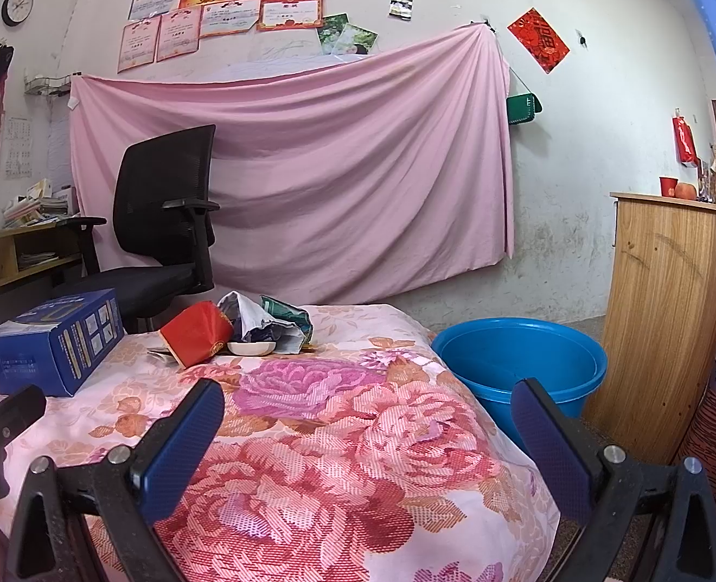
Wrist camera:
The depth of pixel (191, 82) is 99.4cm.
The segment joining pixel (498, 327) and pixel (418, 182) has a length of 85.7cm.
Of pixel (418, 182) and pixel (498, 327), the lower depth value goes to pixel (498, 327).
